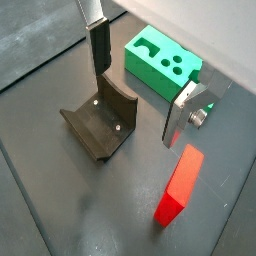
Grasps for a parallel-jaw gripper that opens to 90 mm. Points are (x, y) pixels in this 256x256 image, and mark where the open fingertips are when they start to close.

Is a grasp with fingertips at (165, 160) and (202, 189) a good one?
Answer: Yes

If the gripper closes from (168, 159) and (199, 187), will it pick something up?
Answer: Yes

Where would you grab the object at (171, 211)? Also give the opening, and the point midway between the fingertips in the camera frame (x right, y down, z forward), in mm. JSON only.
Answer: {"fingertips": [[164, 171], [194, 197]], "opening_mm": 47, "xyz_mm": [77, 60, 221]}

